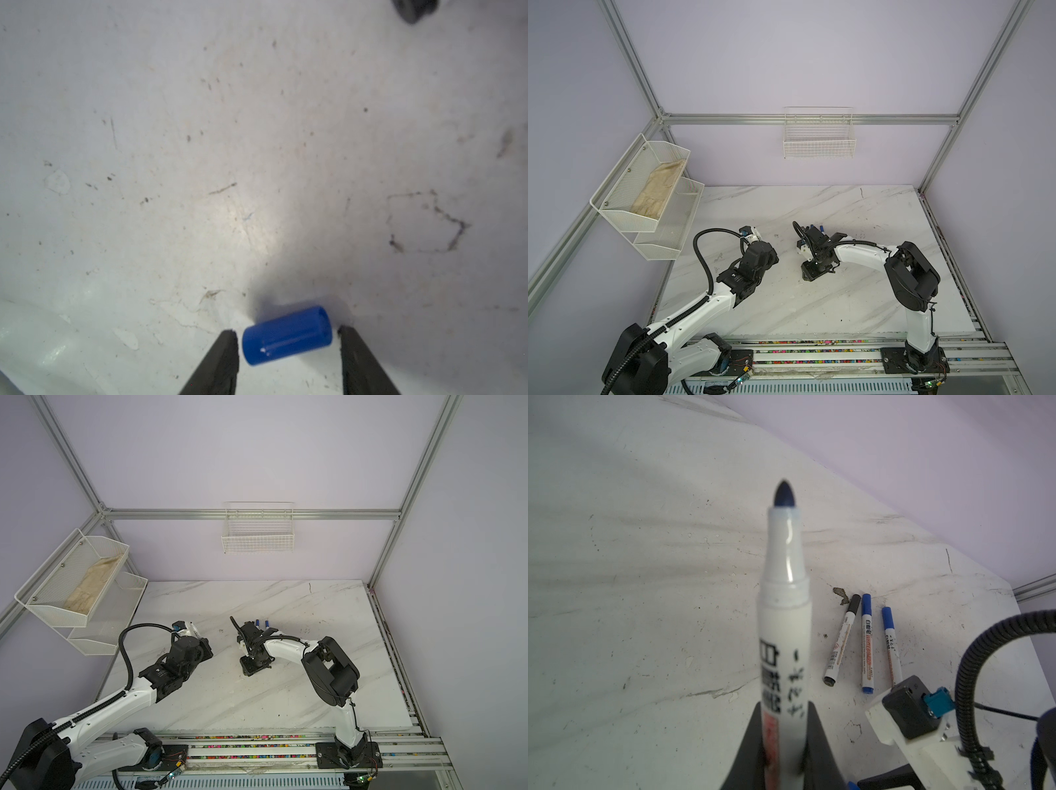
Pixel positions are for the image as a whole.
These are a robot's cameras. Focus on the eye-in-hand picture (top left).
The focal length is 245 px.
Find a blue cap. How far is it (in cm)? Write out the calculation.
Position in the image: (287, 336)
Edges: (242, 349), (330, 323)
Apparent span = √((330 - 242)² + (349 - 323)²) = 92 px
Physical span ≈ 3.6 cm
Distance from the camera = focal length × physical span / apparent span = 245 × 3.6 / 92 = 9.6 cm
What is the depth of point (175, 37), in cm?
8.8
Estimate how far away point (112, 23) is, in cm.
9.3
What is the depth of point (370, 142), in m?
0.08
